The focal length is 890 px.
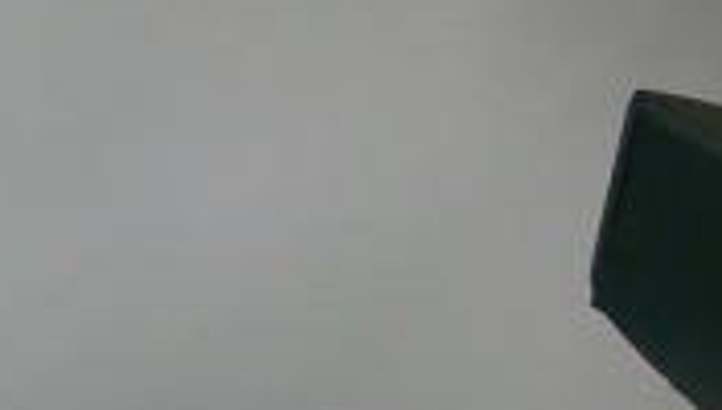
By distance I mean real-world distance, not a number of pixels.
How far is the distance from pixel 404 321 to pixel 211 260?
54 millimetres

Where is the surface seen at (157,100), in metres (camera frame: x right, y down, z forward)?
(-0.066, -0.034, 0.284)

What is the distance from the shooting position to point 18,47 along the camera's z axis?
0.961 ft

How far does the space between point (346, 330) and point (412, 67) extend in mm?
108

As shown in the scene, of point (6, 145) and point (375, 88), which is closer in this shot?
point (6, 145)

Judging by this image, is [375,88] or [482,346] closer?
[482,346]

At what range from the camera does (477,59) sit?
314 mm

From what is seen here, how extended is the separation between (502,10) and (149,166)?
0.14 meters

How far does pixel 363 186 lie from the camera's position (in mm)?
271

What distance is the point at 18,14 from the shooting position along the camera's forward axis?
0.30 metres

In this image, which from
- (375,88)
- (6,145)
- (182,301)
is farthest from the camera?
(375,88)

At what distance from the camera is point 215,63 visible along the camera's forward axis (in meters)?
0.30

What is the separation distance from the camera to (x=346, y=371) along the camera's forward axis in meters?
0.23

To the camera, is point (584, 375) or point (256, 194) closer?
point (584, 375)

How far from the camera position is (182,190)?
0.26 metres

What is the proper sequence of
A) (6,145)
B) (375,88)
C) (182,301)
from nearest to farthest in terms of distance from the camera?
1. (182,301)
2. (6,145)
3. (375,88)

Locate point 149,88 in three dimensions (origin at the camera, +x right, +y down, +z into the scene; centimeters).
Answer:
(-7.0, -3.9, 28.7)

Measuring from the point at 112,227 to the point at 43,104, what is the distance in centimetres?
5.9

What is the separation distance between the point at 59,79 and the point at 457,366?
0.16 metres

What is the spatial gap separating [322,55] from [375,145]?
4.5cm

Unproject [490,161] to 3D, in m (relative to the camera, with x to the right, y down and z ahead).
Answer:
(0.037, -0.013, 0.283)

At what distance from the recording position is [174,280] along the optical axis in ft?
0.78

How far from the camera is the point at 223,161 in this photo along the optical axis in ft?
0.89
